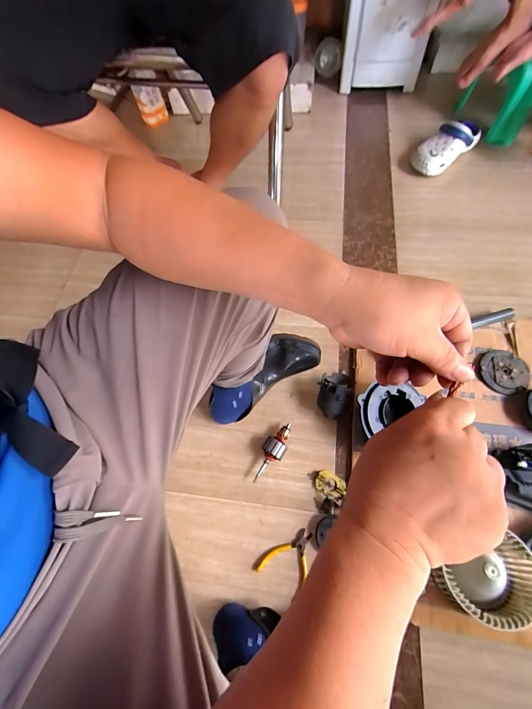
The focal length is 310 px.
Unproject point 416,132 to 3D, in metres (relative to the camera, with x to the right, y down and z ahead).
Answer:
(0.591, -0.869, 1.224)

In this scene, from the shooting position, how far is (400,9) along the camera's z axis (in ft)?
3.623

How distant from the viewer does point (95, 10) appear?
609 millimetres

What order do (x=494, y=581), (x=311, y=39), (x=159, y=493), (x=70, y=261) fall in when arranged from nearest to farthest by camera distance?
(x=159, y=493) → (x=494, y=581) → (x=70, y=261) → (x=311, y=39)

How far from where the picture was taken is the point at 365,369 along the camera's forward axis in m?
0.732

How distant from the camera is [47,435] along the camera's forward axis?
10.61 inches

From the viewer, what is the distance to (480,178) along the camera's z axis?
104.3 centimetres

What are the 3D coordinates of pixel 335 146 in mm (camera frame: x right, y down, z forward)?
(253, -756, 1135)

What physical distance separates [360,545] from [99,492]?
246 mm

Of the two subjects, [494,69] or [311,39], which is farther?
[311,39]

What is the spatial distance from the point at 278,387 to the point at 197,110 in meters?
1.166

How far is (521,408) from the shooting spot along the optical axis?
0.670 m

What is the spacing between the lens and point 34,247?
96.2 centimetres

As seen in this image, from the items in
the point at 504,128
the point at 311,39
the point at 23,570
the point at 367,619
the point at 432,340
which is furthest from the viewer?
the point at 311,39

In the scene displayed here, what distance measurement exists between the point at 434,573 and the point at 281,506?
0.948 ft

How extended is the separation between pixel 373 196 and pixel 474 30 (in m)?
1.029

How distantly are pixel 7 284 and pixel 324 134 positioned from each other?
1225 millimetres

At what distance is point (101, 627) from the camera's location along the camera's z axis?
0.899 ft

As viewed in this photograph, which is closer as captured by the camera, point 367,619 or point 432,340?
point 367,619

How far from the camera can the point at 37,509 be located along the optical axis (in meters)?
0.267

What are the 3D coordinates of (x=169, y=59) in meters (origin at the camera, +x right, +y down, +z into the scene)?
(-0.203, -0.616, 0.654)

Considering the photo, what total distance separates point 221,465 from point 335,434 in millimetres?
259
